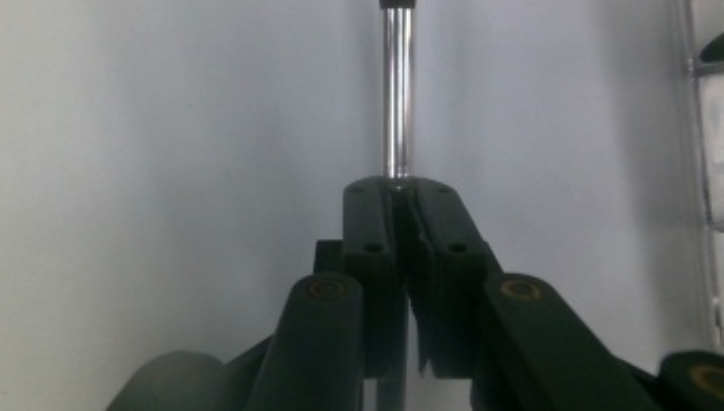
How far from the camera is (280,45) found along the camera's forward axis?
120 millimetres

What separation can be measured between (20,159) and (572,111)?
0.153 meters

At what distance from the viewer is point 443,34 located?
12.0cm

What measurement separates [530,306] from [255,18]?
9.8 centimetres

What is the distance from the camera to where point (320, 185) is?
127 millimetres

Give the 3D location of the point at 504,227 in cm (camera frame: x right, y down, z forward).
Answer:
(4.0, 0.6, 12.9)

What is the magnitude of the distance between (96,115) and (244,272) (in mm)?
60

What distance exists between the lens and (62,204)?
12.9 cm

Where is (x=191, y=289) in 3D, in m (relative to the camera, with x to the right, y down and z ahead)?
(-0.049, 0.024, 0.134)

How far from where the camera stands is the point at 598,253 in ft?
0.428

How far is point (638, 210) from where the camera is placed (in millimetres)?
128

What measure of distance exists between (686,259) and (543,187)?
46 millimetres

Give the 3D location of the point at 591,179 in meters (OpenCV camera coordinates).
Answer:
(0.063, -0.007, 0.126)

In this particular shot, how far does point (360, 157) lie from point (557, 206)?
0.184ft

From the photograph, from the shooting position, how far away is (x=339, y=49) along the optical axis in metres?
0.121

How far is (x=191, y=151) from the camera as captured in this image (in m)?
0.126

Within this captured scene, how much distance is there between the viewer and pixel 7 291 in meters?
0.134
